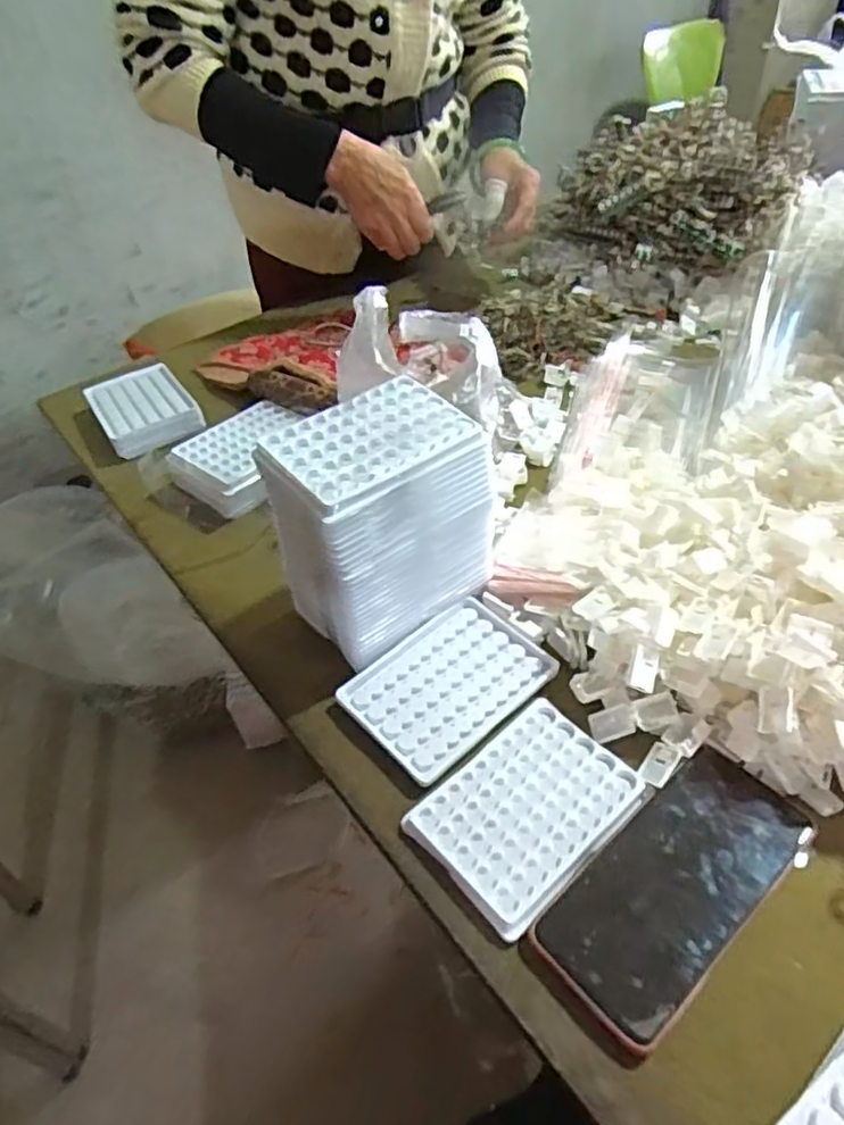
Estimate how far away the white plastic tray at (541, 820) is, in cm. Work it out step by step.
Edges: (608, 750), (463, 894)
Real span parallel to the image plane: about 12.4 cm
Span in pixels = sqrt((608 - 463)^2 + (894 - 750)^2) = 204 px
Focal length: about 700 px
Depth = focal length * real span / span in pixels = 700 * 12.4 / 204 = 42.5 cm
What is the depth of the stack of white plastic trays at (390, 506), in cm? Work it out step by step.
Edges: (305, 417), (413, 633)
Real span parallel to the image plane: about 17.2 cm
Span in pixels = sqrt((413 - 305)^2 + (633 - 417)^2) = 241 px
Depth = focal length * real span / span in pixels = 700 * 17.2 / 241 = 50.0 cm
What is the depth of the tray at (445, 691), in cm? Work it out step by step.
Edges: (378, 744), (513, 625)
Real span parallel to the image plane: about 12.6 cm
Span in pixels = sqrt((513 - 378)^2 + (744 - 625)^2) = 180 px
Depth = focal length * real span / span in pixels = 700 * 12.6 / 180 = 49.0 cm
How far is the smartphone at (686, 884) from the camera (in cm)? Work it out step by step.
Edges: (757, 781), (584, 1006)
Real span parallel to the image plane: about 15.6 cm
Span in pixels = sqrt((757 - 584)^2 + (1006 - 781)^2) = 284 px
Depth = focal length * real span / span in pixels = 700 * 15.6 / 284 = 38.5 cm
